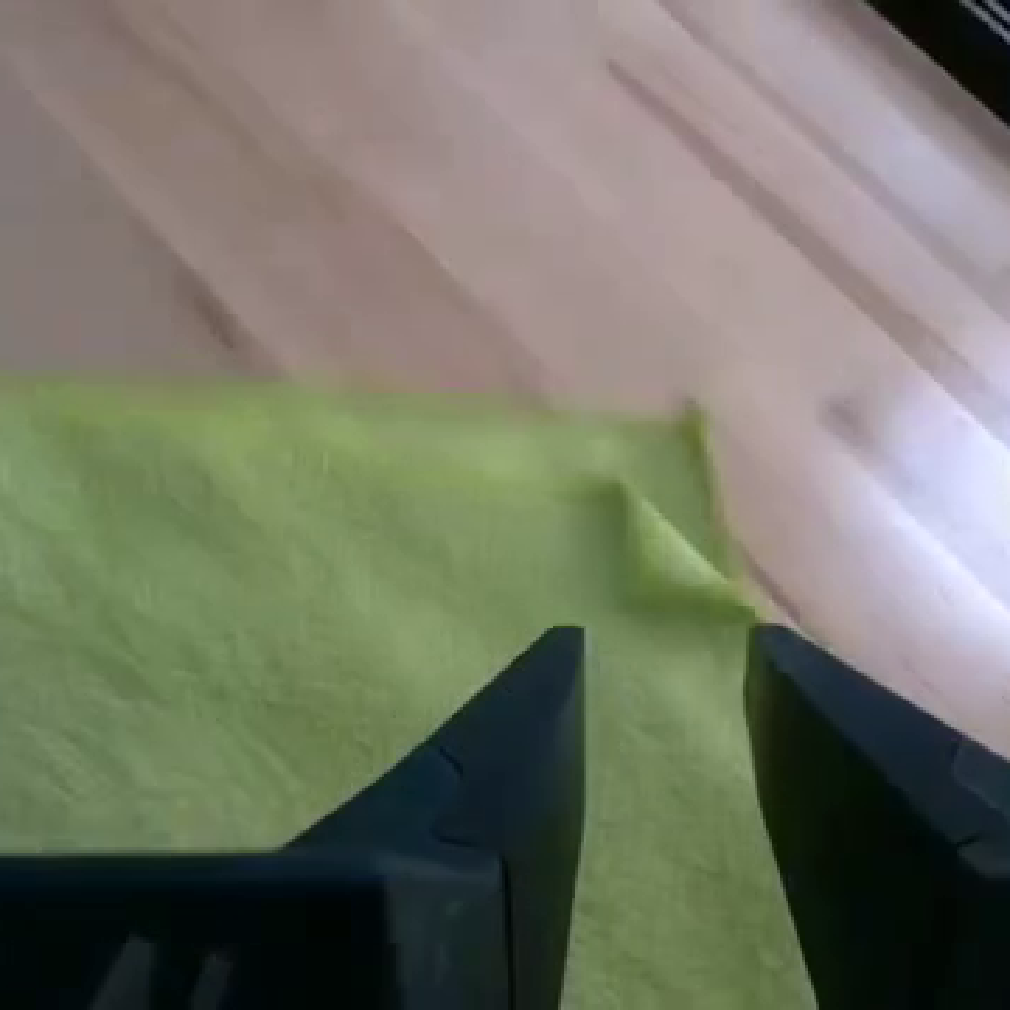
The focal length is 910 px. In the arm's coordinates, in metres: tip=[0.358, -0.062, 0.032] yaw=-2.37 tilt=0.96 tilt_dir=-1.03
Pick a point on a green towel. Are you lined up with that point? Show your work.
Green towel: at (85, 615)
Spot straight below the gripper: (563, 769)
Gap right in the image ~ -0.075 m
Gap up in the image ~ 0.016 m
Image right, in the arm's axes = (cos(yaw), sin(yaw)) = (cos(-2.37), sin(-2.37)) = (-0.717, -0.697)
Image up, in the arm's axes = (-sin(yaw), cos(yaw)) = (0.697, -0.717)
Move = gap right * image right + gap up * image up = -0.075 * (-0.717, -0.697) + 0.016 * (0.697, -0.717) = (0.065, 0.041) m
Goal = tip + move = (0.358, -0.062) + (0.065, 0.041) = (0.423, -0.021) m
Distance to move = sqrt(0.065**2 + 0.041**2) = 0.077 m
Lined up (within 0.02 m)? 0.077 >= 0.02, so no
